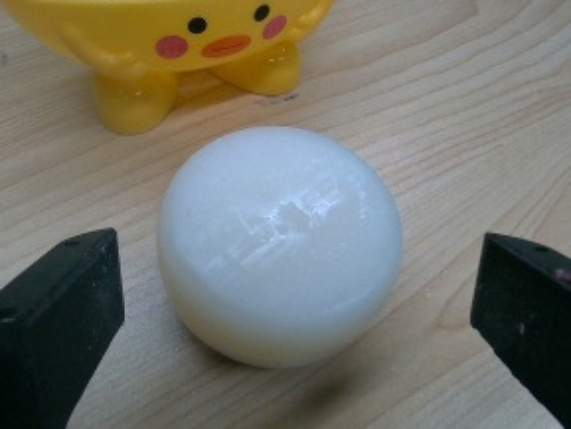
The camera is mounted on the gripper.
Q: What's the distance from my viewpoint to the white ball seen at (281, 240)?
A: 10.2 centimetres or so.
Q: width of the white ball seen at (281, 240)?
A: My estimate is 6.2 centimetres.
